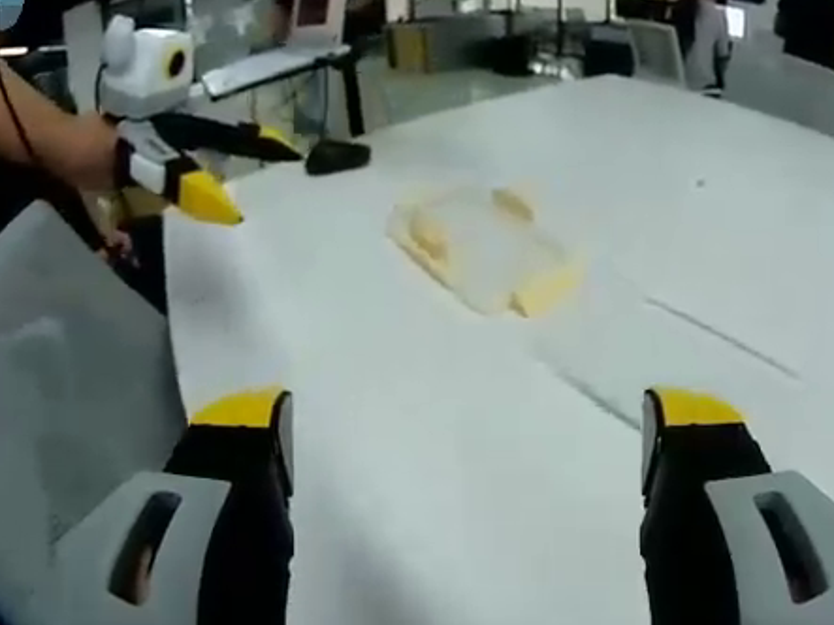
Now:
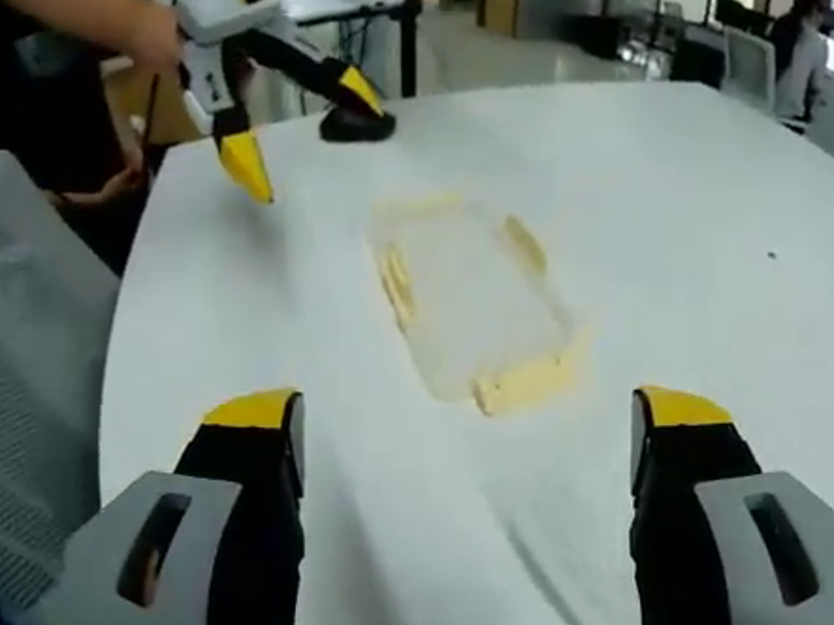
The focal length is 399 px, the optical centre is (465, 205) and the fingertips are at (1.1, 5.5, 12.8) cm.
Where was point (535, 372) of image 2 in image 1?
[552, 282]
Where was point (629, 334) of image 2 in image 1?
[613, 250]
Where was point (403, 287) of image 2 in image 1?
[435, 246]
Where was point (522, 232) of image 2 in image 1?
[508, 197]
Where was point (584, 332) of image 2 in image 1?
[581, 254]
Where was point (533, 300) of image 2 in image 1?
[532, 241]
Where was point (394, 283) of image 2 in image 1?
[423, 248]
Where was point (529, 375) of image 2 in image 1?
[551, 282]
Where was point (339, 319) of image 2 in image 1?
[384, 287]
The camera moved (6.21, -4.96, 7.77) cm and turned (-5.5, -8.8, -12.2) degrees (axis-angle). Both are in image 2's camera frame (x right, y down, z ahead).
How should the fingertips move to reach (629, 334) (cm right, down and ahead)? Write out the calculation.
In image 1: (613, 250)
Lens distortion: too large to triangulate
Depth by eye ≈ 25.3 cm
Right of the camera ≈ 11.5 cm
Down from the camera ≈ 9.1 cm
From the fingertips = (right, down, depth) - fingertips = (11.5, 9.1, 25.3) - (1.1, 5.5, 12.8) = (10.4, 3.6, 12.5) cm
Between the fingers? no
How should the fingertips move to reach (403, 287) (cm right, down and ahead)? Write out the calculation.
In image 1: (435, 246)
Lens distortion: small
Without the rotation = (435, 246) rotated by (5.5, 8.8, 12.2) degrees = (492, 207)
Shift in x = 492 - 403 = 89 px
Pixels from centre = 492 - 465 = 27 px
Depth = (focal length · move right - pixels from centre · move ahead) / shift = (399 · 6.21 - 27 · 7.77) / 89 = (2477.79 - 209.79) / 89 = 2268 / 89 = 25.5 cm
Right of the camera ≈ -4.0 cm
Down from the camera ≈ 5.4 cm
From the fingertips = (right, down, depth) - fingertips = (-4.0, 5.4, 25.5) - (1.1, 5.5, 12.8) = (-5.1, -0.1, 12.7) cm
Between the fingers? no
